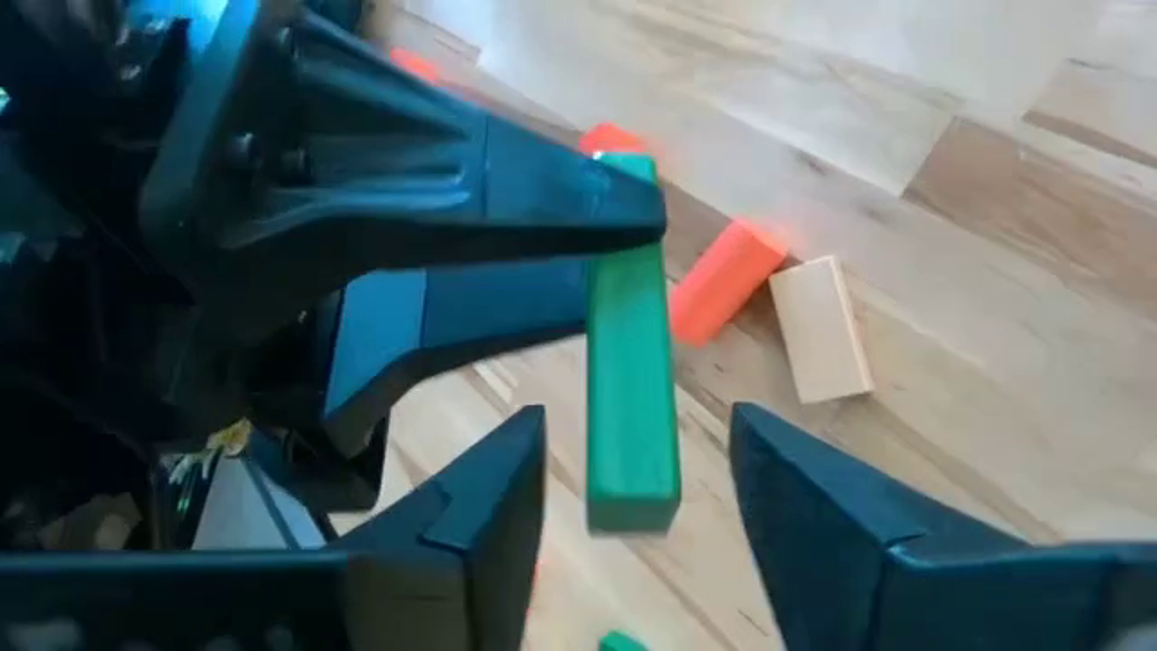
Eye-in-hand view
Taking the top-left corner as the origin, which would have the minimum y pixel coordinate, the red cylinder-like block at column 745, row 254 or the green block at column 633, row 431?
the red cylinder-like block
If you ran a tape measure from the lens to each object, which of the green block at column 633, row 431 or the red cylinder-like block at column 745, row 254 would give the larger reading?
the red cylinder-like block
